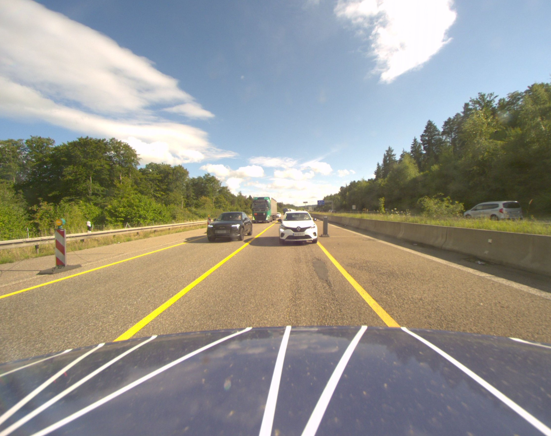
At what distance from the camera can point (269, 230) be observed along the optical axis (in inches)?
788

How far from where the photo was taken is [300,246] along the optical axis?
33.9 ft

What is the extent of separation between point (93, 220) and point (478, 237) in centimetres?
3420

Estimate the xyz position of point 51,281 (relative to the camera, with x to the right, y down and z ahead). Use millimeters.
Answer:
(-5871, 1670, 6328)

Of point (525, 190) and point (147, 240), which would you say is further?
point (525, 190)

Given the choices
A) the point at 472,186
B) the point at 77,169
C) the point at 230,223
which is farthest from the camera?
the point at 77,169

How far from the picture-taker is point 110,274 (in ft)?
22.3

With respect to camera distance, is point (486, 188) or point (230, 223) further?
point (486, 188)

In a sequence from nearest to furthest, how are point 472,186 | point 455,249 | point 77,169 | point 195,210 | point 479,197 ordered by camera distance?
point 455,249 < point 479,197 < point 472,186 < point 195,210 < point 77,169

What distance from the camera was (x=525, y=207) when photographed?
49.9 feet

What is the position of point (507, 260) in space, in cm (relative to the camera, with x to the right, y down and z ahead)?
(596, 108, 538)

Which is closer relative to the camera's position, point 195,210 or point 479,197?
point 479,197

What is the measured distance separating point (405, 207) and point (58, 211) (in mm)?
59710

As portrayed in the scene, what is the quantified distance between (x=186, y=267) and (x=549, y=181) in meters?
37.4

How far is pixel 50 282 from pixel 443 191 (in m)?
48.8

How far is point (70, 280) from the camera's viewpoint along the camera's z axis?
633 centimetres

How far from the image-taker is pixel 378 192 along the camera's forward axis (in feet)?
217

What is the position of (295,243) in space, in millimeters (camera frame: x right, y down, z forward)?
(1075, 1313, 11540)

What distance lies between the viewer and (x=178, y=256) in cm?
928

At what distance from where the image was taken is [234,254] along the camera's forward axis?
30.3ft

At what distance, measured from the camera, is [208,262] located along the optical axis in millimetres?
7892

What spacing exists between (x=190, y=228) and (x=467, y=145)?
37.7 metres

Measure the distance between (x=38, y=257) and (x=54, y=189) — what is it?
2948 inches
